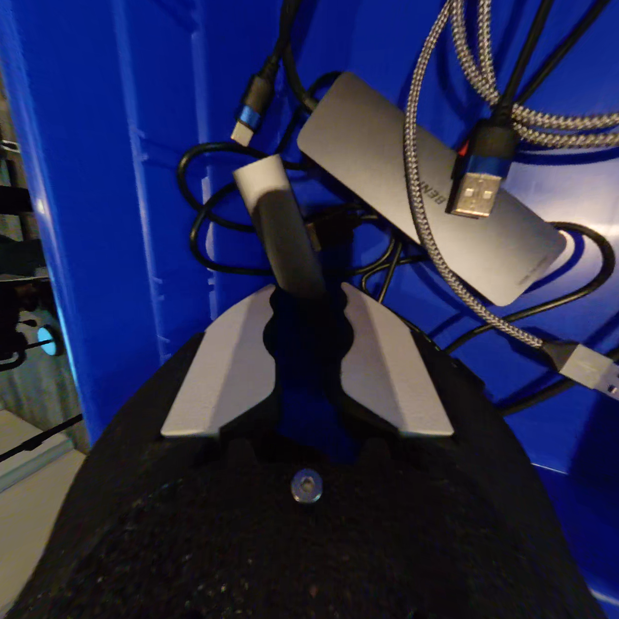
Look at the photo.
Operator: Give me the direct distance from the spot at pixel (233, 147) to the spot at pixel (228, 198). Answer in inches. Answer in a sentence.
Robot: Measured point to point, the spot at pixel (233, 147) and the spot at pixel (228, 198) are 0.8 inches apart.
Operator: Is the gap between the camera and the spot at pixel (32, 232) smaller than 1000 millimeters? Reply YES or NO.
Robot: NO.
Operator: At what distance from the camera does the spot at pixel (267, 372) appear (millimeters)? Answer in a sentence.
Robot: Seen from the camera, the spot at pixel (267, 372) lies at a depth of 79 millimeters.
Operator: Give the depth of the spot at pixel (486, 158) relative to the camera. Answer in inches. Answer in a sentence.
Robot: The spot at pixel (486, 158) lies at roughly 3.4 inches from the camera.
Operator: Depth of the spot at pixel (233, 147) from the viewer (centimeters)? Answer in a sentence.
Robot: The spot at pixel (233, 147) has a depth from the camera of 10.2 centimeters.
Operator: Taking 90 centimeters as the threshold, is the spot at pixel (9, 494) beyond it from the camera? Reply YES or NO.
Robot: YES.
